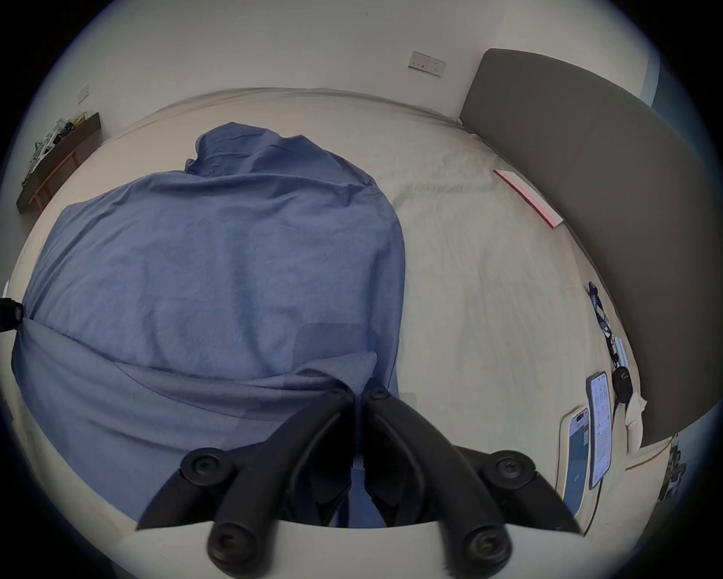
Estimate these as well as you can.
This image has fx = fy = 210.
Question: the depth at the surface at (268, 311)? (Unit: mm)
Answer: About 130mm.

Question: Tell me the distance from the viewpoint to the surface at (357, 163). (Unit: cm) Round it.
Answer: 27cm from the camera.

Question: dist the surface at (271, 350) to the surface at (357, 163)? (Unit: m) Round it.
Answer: Around 0.26m, point to point.

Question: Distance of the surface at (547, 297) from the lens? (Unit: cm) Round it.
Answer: Maybe 20cm.

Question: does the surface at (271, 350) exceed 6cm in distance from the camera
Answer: Yes.

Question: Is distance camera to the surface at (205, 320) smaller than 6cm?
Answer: No.

